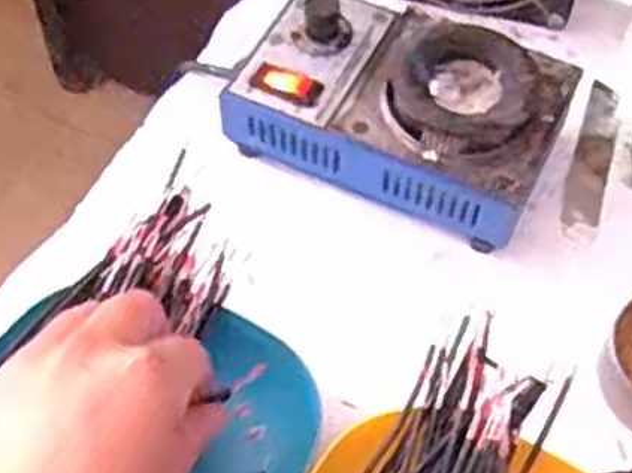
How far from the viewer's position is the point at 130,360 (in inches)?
13.75

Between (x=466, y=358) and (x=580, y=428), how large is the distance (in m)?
0.072

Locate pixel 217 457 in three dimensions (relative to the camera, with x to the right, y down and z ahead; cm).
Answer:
(-4.0, 8.9, 42.7)

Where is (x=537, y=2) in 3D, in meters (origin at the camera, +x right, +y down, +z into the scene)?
(0.119, -0.126, 0.579)

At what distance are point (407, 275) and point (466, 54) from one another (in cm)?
10.7

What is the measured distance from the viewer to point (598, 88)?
0.565 meters

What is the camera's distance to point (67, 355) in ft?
1.175

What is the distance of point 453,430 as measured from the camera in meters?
0.404

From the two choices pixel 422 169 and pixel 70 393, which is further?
pixel 422 169

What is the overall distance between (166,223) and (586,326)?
0.194 metres

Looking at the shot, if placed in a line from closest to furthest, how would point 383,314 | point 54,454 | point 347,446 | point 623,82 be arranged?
1. point 54,454
2. point 347,446
3. point 383,314
4. point 623,82

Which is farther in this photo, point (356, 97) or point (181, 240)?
point (356, 97)

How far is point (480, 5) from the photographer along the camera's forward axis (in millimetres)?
579

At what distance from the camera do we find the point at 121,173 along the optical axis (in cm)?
53.1

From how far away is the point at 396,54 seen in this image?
1.666ft

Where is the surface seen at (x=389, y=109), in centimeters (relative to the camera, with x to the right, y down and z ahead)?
(3.4, -5.8, 49.4)

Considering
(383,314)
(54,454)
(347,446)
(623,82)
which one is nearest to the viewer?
(54,454)

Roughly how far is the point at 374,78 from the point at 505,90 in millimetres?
63

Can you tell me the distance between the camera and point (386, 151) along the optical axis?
19.25 inches

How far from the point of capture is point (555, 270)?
49.9cm

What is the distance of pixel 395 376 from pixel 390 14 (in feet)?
0.614

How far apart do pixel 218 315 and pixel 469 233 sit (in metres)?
0.131

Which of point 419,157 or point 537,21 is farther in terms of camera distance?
point 537,21
